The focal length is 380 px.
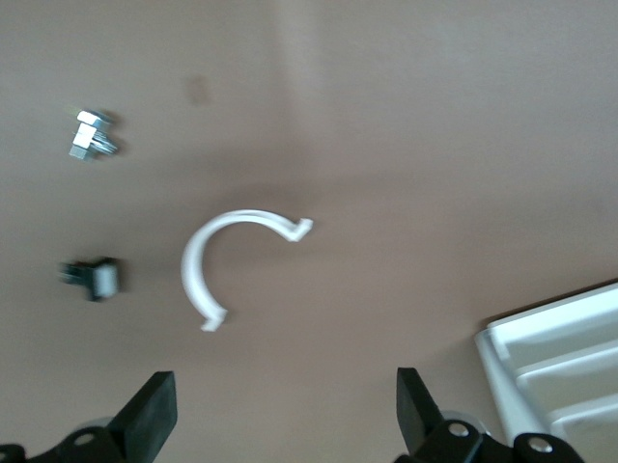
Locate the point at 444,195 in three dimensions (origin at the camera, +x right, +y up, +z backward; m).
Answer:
(0.158, 0.048, -0.444)

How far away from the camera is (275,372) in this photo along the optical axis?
53.7 cm

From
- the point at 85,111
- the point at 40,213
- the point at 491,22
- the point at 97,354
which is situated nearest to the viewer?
the point at 491,22

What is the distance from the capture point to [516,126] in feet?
1.365

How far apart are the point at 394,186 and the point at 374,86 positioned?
115 millimetres

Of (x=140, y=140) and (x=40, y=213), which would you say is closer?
(x=140, y=140)

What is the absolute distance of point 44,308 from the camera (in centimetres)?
51.4

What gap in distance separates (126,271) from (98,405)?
0.790 feet

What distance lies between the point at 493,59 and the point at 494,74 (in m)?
0.016

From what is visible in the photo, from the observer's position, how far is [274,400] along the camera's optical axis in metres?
0.554

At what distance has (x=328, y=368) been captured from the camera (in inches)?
20.96

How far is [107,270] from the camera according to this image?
473 millimetres

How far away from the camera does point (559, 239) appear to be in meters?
0.458

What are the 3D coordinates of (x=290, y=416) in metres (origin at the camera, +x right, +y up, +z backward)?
(-0.033, -0.273, -0.562)

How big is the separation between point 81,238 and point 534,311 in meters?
0.587

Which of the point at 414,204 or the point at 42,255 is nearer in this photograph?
the point at 414,204

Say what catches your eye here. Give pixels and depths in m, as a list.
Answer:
- bolt (92,135): 0.421 m
- white C-shaped clip (196,260): 0.473 m

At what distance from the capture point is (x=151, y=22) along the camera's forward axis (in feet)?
1.289
